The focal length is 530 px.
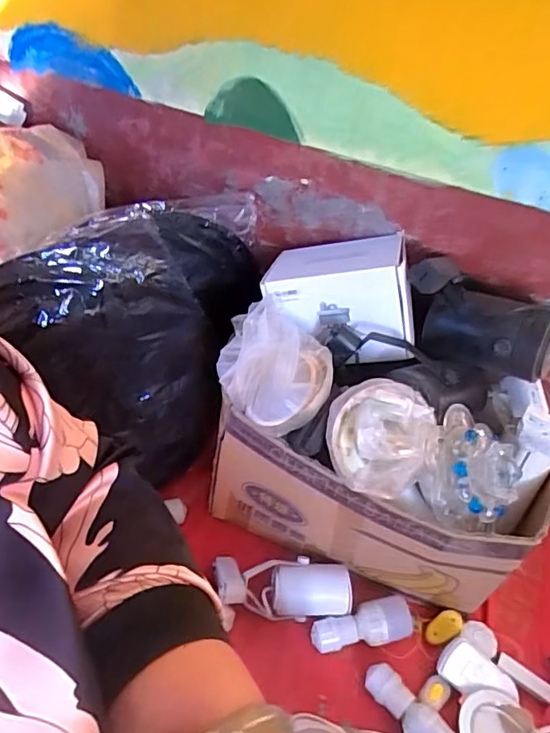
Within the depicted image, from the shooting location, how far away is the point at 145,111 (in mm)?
863

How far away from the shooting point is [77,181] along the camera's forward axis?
874 mm

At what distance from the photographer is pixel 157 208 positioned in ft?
2.53

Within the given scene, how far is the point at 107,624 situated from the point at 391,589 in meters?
0.66

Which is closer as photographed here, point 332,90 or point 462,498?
point 462,498

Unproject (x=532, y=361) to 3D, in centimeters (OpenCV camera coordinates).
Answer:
(32.4, -0.6, 66.6)

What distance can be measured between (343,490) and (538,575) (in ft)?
1.54

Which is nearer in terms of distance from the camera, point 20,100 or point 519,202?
point 519,202

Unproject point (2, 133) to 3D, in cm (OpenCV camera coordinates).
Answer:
(-45.6, -39.0, 88.5)

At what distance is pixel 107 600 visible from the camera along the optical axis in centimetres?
25.5

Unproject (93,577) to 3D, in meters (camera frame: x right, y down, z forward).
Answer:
(-0.090, 0.105, 0.262)

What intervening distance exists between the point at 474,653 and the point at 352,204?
667 mm

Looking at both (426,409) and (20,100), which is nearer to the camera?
(426,409)

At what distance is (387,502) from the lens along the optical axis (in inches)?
24.92

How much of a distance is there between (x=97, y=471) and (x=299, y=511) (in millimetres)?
500

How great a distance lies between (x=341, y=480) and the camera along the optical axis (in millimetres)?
657

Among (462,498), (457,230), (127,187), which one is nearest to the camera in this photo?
(462,498)

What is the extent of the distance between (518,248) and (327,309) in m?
0.27

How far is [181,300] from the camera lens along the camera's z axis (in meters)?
0.82

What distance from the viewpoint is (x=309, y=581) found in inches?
30.62

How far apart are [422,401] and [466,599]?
12.65 inches

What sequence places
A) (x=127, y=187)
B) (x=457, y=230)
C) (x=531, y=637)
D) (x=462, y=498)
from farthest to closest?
(x=127, y=187) > (x=531, y=637) > (x=457, y=230) > (x=462, y=498)

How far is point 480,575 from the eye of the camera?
69.4cm
